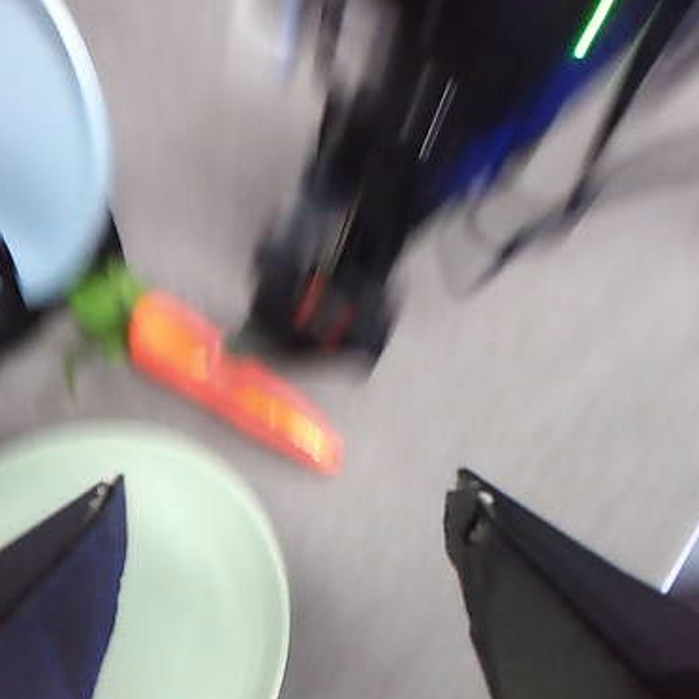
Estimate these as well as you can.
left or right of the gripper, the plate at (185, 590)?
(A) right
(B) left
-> B
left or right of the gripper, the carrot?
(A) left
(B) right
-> A
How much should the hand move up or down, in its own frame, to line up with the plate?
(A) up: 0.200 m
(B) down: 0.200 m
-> B
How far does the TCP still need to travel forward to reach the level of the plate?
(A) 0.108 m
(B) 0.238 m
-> B
